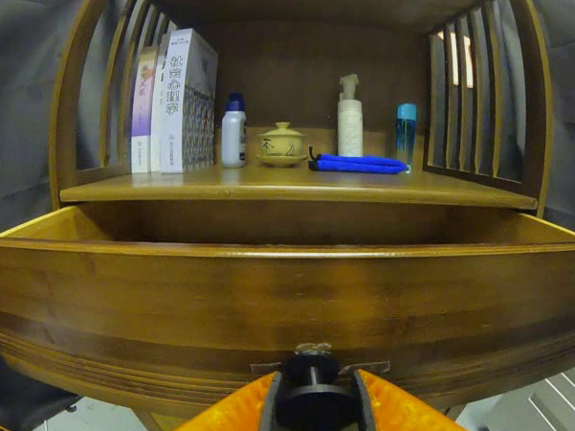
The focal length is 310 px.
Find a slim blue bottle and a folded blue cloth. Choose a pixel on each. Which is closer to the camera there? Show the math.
Slim blue bottle: pixel (405, 131), depth ≈ 49.7 cm
Folded blue cloth: pixel (358, 164), depth ≈ 44.1 cm
Compare the depths: 44.1 < 49.7
Closer to the camera: folded blue cloth
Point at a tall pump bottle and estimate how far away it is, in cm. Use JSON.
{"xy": [350, 119], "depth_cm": 49.0}
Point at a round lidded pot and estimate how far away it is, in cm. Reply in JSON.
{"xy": [281, 146], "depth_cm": 46.2}
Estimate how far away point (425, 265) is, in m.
0.138
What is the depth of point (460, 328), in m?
0.149
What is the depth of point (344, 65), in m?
0.526
